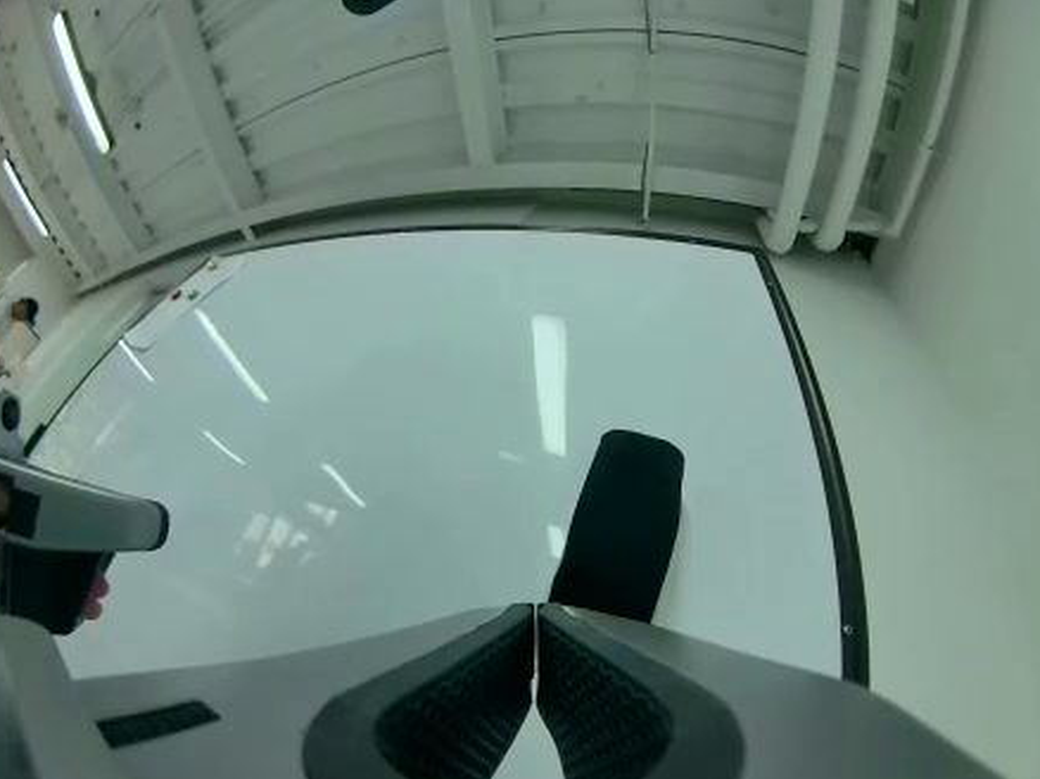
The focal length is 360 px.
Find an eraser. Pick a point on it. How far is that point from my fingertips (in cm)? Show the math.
Where the fingertips would meet: pixel (514, 591), depth ≈ 10.7 cm
Eraser: pixel (620, 521), depth ≈ 17.8 cm
Forward = object depth − fingertip depth = 17.8 − 10.7 = 7.1 cm
Right of the fingertips ≈ 5.1 cm
Down from the fingertips ≈ -0.2 cm
Total distance = √(forward² + right² + down²) = √(7.1² + 5.1² + (-0.2)²) = 8.7 cm
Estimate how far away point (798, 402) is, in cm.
26.0
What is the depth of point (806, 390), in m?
0.27
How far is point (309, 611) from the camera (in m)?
0.18
